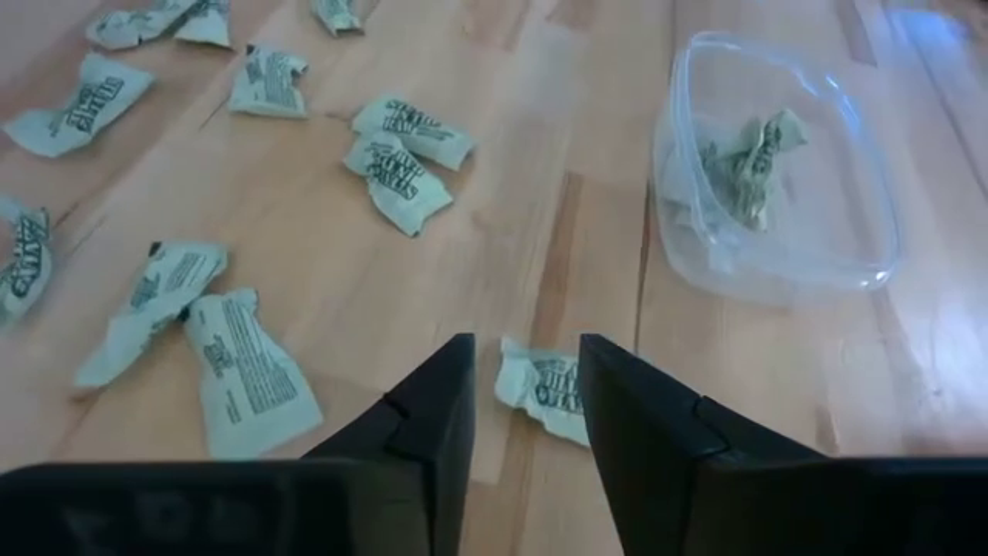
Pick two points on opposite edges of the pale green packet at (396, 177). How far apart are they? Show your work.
Real span ≈ 2.6 cm
Endpoints: (374, 200), (416, 159)
Span in the image = √((416 − 374)² + (200 − 159)²) = 59 px
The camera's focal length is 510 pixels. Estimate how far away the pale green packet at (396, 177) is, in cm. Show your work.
Distance from the camera = focal length × real span / span in the image = 510 × 2.6 / 59 = 22.5 cm
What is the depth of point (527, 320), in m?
0.202
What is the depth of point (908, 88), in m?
0.364
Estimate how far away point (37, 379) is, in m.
0.157
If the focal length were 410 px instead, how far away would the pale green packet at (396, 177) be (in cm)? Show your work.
Distance from the camera = focal length × real span / span in the image = 410 × 2.6 / 59 = 18.1 cm
